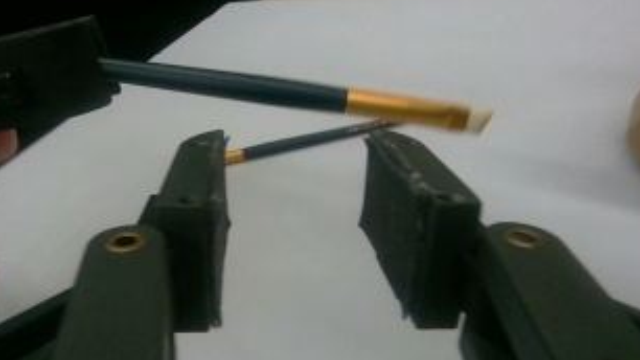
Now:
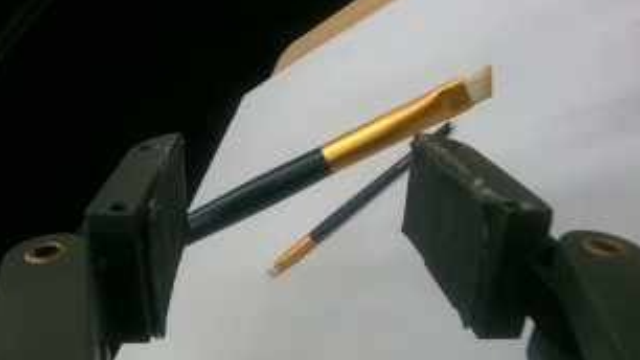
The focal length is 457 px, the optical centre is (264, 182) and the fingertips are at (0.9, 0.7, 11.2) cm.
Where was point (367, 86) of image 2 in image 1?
[351, 53]
